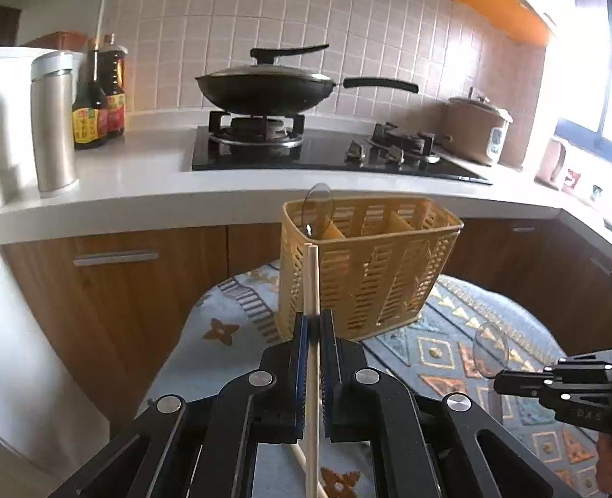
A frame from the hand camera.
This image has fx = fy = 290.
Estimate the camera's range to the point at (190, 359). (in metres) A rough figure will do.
approximately 0.27 m

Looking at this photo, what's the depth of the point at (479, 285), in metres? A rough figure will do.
approximately 0.75 m

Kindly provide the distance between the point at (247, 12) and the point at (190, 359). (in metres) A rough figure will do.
approximately 0.91 m

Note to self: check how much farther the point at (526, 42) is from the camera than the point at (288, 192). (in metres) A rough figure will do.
approximately 0.46 m

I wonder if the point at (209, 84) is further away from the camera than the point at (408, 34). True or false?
false

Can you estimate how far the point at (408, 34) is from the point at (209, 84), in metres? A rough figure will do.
approximately 0.82 m

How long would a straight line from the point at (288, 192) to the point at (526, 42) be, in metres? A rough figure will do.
approximately 1.53 m

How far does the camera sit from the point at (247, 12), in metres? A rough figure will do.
approximately 0.66 m

